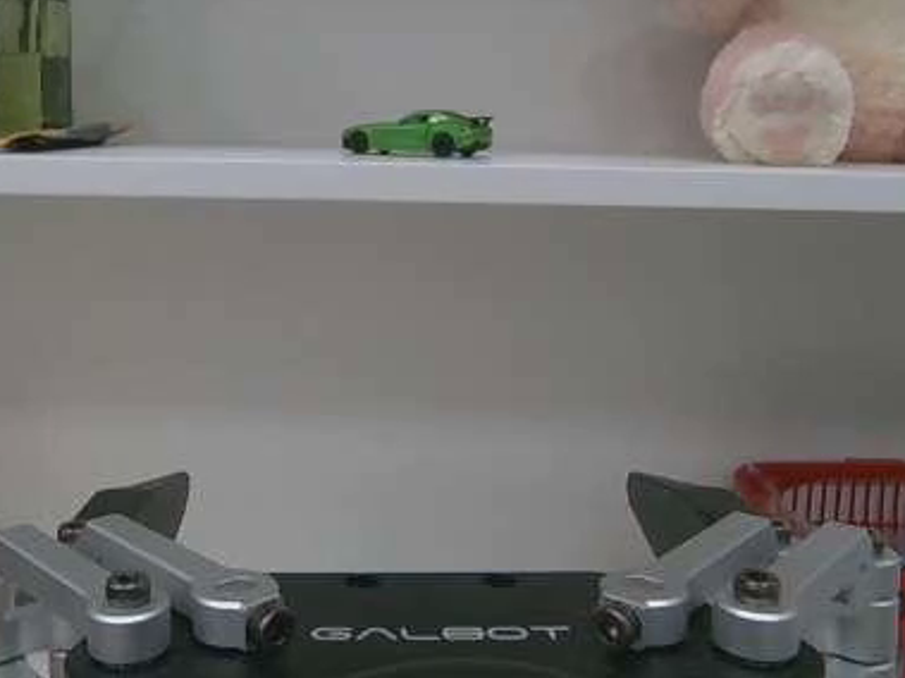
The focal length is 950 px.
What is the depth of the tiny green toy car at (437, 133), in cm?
51.4
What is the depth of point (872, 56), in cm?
52.0
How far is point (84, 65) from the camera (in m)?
0.67
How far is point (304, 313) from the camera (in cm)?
70.2
